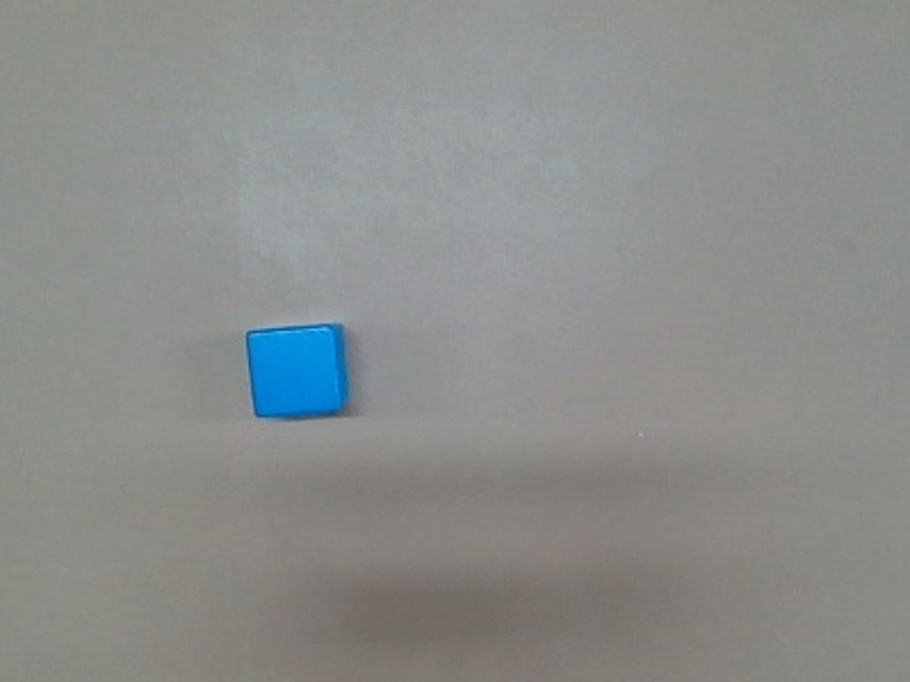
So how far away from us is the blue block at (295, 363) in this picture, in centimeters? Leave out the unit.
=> 49.8
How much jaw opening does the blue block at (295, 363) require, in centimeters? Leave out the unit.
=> 5.3
